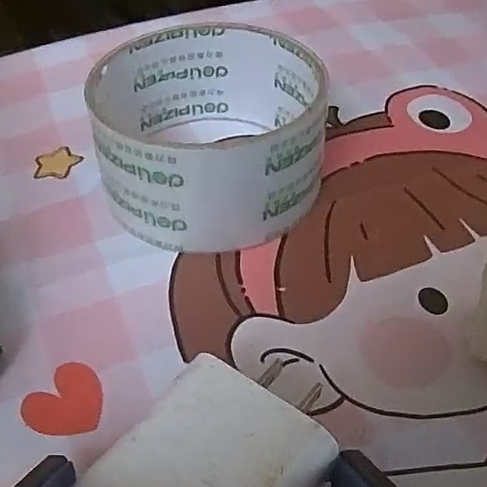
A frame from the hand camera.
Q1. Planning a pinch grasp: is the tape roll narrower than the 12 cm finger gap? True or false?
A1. True.

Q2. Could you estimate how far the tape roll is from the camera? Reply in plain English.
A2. Close to 26.3 cm.

